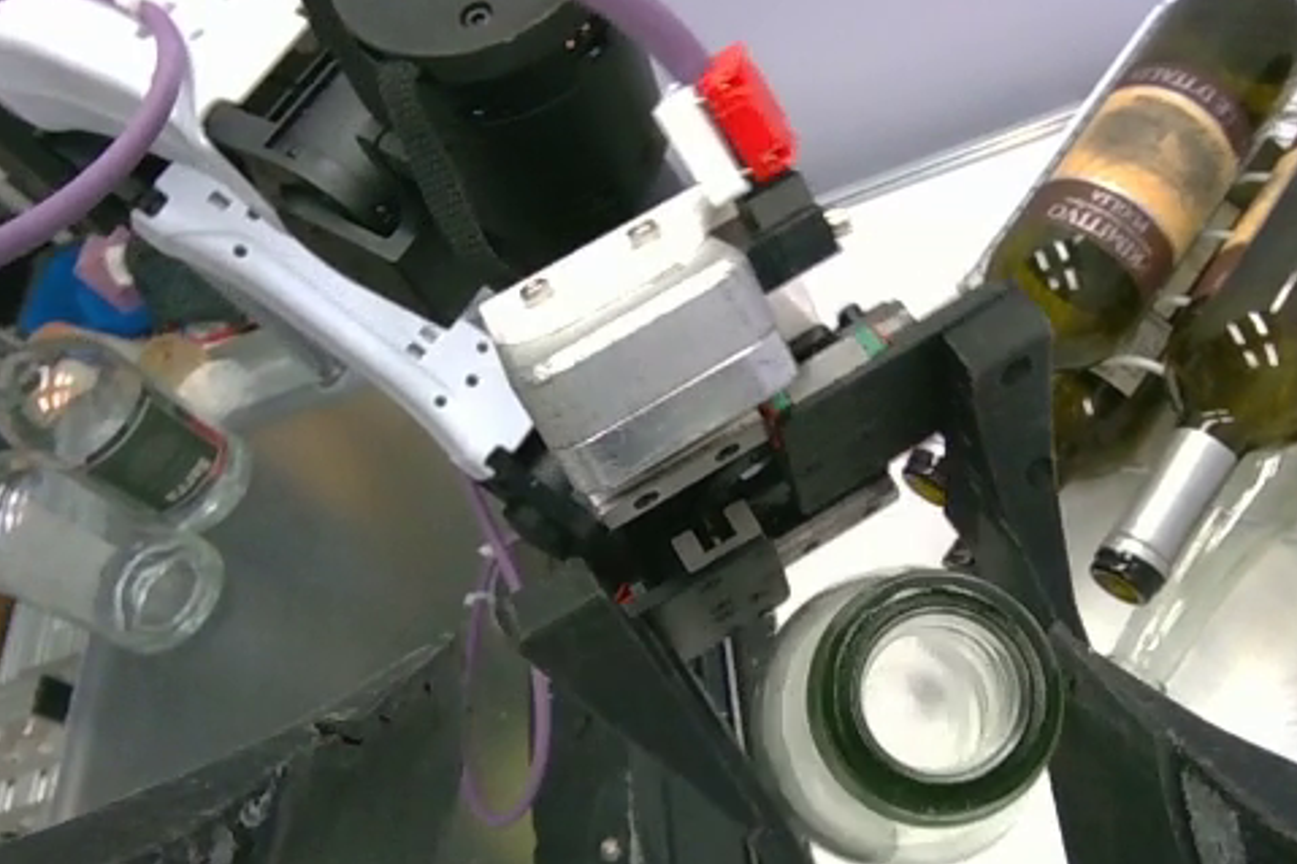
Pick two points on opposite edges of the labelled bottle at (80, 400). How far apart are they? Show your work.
True size ≈ 8.7 cm
Edge pixels: (52, 459), (108, 344)
Size in the image = √((108 − 52)² + (459 − 344)²) = 128 px
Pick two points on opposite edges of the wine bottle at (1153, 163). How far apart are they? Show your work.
True size ≈ 6.9 cm
Edge pixels: (1089, 118), (1215, 207)
Size in the image = √((1215 − 1089)² + (207 − 118)²) = 154 px
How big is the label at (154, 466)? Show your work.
True size ≈ 7.2 cm
Edge pixels: (133, 500), (188, 413)
Size in the image = √((188 − 133)² + (500 − 413)²) = 103 px
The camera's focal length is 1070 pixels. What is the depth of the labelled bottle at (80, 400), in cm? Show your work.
Depth = focal length × true size / size in the image = 1070 × 8.7 / 128 = 72.7 cm
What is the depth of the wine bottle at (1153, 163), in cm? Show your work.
Depth = focal length × true size / size in the image = 1070 × 6.9 / 154 = 47.9 cm
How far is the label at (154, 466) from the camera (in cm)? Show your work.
Depth = focal length × true size / size in the image = 1070 × 7.2 / 103 = 74.8 cm
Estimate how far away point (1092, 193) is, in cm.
45.8
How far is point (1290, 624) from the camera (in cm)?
52.3
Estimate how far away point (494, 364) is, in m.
0.524
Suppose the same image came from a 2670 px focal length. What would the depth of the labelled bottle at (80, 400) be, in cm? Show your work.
Depth = focal length × true size / size in the image = 2670 × 8.7 / 128 = 181.5 cm
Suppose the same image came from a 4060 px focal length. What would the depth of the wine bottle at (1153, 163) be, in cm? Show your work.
Depth = focal length × true size / size in the image = 4060 × 6.9 / 154 = 181.9 cm
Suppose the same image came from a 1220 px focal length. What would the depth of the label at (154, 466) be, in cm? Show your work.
Depth = focal length × true size / size in the image = 1220 × 7.2 / 103 = 85.3 cm
